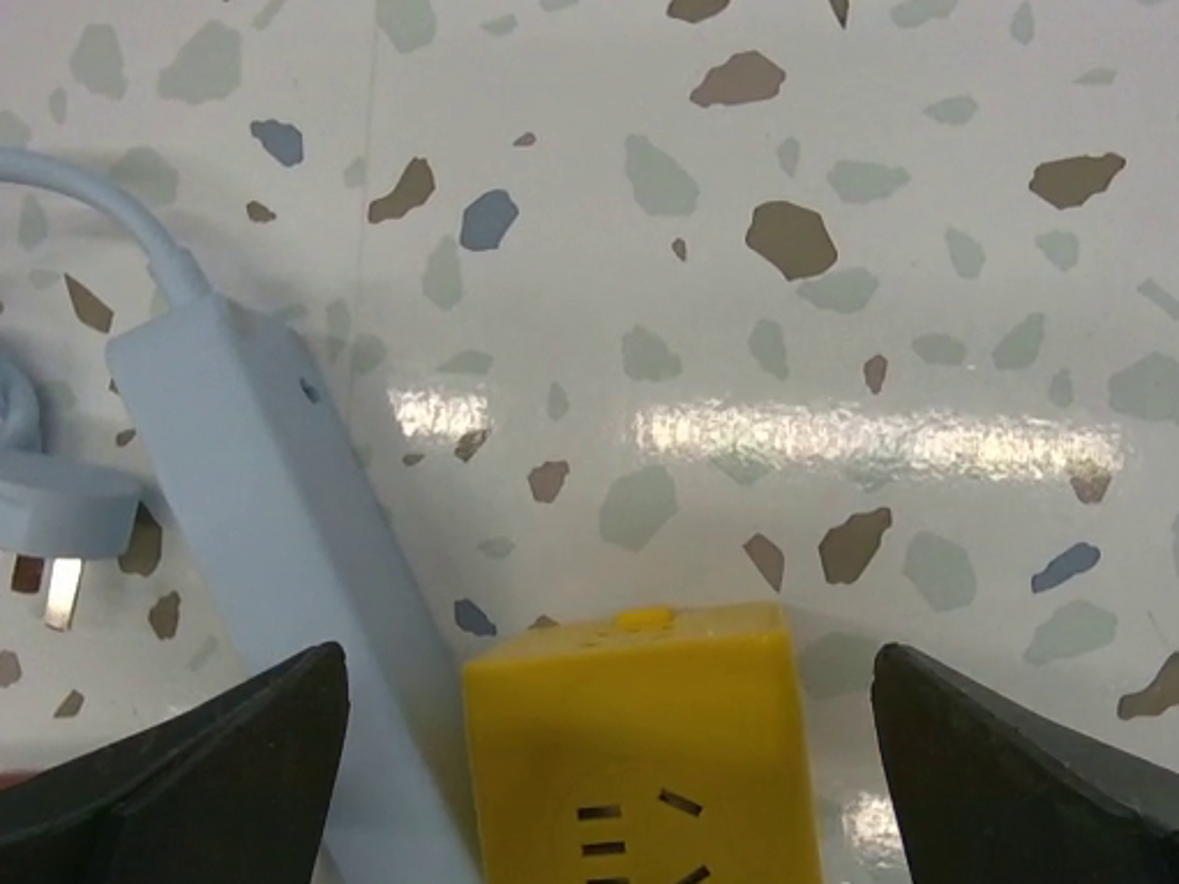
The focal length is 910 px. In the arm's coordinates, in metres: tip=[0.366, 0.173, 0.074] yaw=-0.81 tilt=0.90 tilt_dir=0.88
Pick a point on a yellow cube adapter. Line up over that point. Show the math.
Yellow cube adapter: pixel (635, 739)
Where the gripper would land: (611, 664)
Offset right in the image ≈ 0.004 m
Offset up in the image ≈ -0.012 m
Image right, in the arm's axes = (cos(yaw), sin(yaw)) = (cos(-0.81), sin(-0.81)) = (0.689, -0.724)
Image up, in the arm's axes = (-sin(yaw), cos(yaw)) = (0.724, 0.689)
Move = offset right × image right + offset up × image up = 0.004 × (0.689, -0.724) + (-0.012) × (0.724, 0.689) = (-0.006, -0.011) m
Goal = tip + move = (0.366, 0.173) + (-0.006, -0.011) = (0.360, 0.162) m
Distance to move = √((-0.006)² + (-0.011)²) = 0.013 m
Lined up before the move (within 0.02 m)? 0.013 < 0.02, so yes
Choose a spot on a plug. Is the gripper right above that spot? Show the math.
Plug: pixel (61, 511)
Where the gripper would land: (611, 664)
Offset right in the image ≈ -0.122 m
Offset up in the image ≈ 0.029 m
Image right, in the arm's axes = (cos(yaw), sin(yaw)) = (cos(-0.81), sin(-0.81)) = (0.689, -0.724)
Image up, in the arm's axes = (-sin(yaw), cos(yaw)) = (0.724, 0.689)
Move = offset right × image right + offset up × image up = -0.122 × (0.689, -0.724) + 0.029 × (0.724, 0.689) = (-0.063, 0.108) m
Goal = tip + move = (0.366, 0.173) + (-0.063, 0.108) = (0.303, 0.281) m
Distance to move = √((-0.063)² + 0.108²) = 0.125 m
Lined up (within 0.02 m)? 0.125 ≥ 0.02, so no
